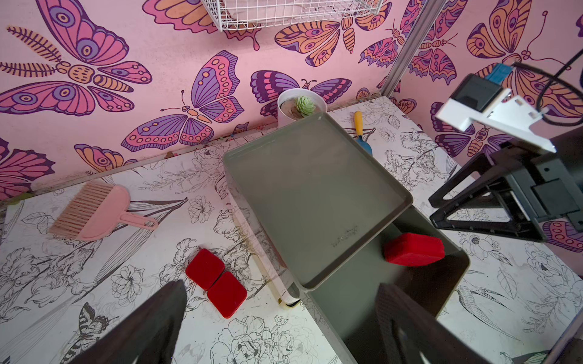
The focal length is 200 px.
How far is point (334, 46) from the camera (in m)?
0.568
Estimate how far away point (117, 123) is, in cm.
45.1
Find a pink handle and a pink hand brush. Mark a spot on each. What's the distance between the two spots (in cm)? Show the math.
Pink handle: at (136, 220), depth ≈ 43.7 cm
Pink hand brush: at (92, 215), depth ≈ 42.5 cm
Difference in the image plane ≈ 8.6 cm
Depth difference = 43.7 − 42.5 = 1.2 cm
Distance = √(difference in the image plane² + depth difference²) = √(8.6² + 1.2²) = 8.7 cm
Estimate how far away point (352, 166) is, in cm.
30.4
